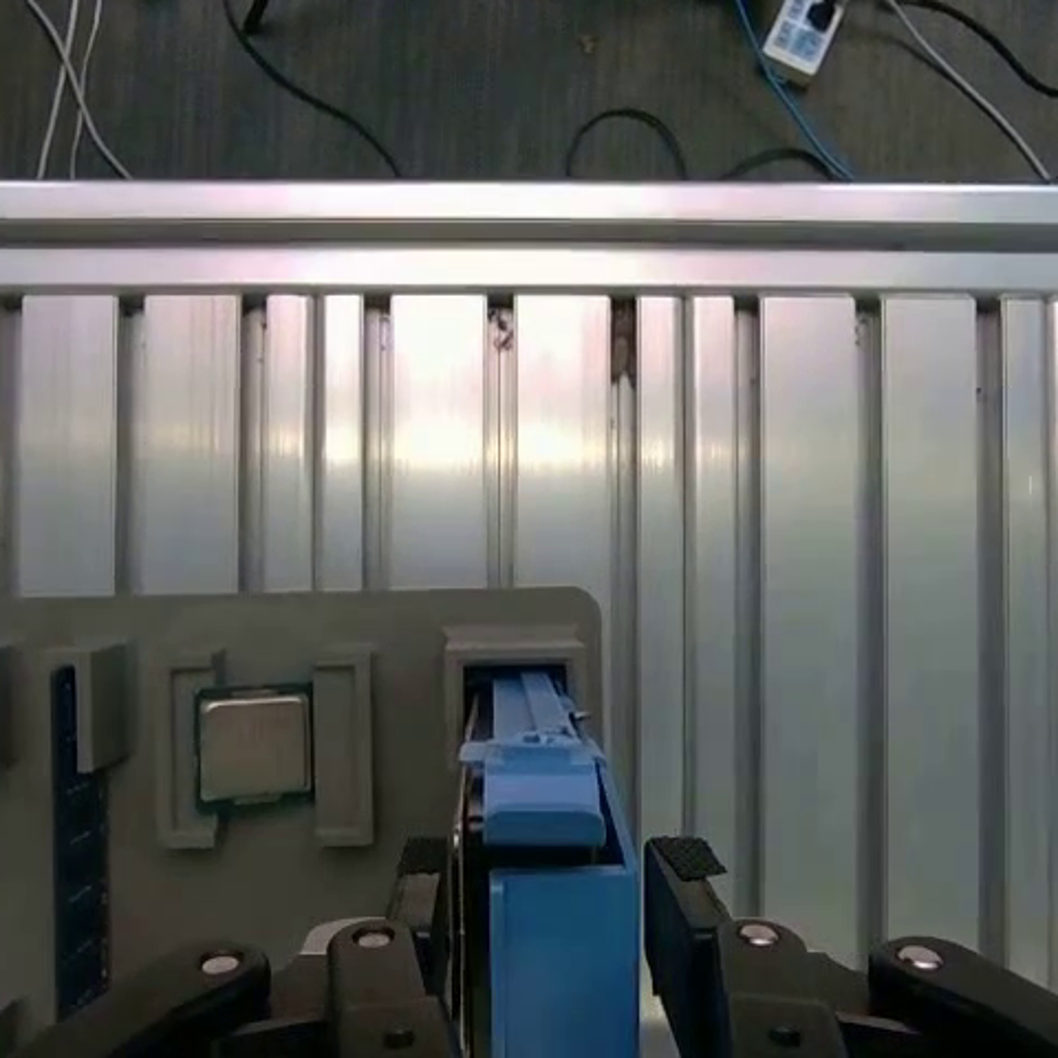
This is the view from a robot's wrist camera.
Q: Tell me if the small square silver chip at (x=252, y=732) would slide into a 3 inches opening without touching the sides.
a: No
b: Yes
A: b
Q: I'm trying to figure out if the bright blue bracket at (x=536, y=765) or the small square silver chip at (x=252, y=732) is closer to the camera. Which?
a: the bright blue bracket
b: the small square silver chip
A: a
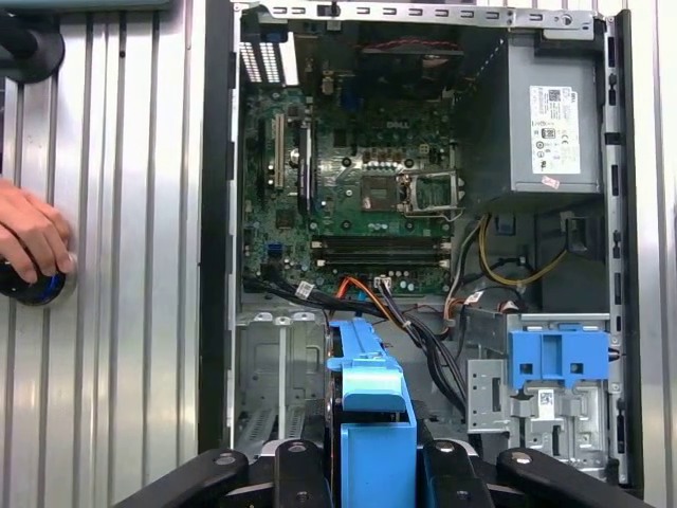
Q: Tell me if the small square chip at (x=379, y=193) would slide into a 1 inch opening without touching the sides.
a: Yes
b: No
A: b
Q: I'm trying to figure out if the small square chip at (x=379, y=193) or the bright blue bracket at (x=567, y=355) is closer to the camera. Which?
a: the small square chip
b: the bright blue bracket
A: b
